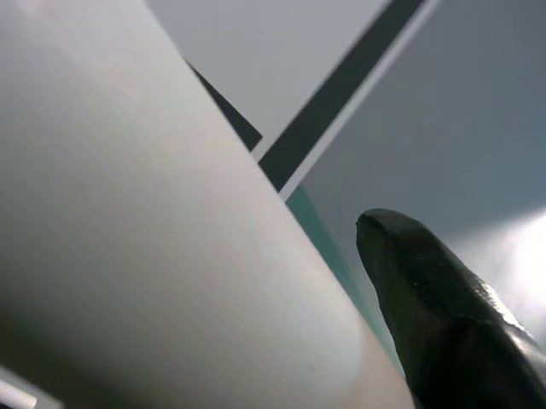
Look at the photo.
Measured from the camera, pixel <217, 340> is 0.052 m away.
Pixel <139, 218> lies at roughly 0.045 m from the camera.
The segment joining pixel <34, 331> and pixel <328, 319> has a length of 0.043 m.
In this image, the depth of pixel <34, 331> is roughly 0.046 m.
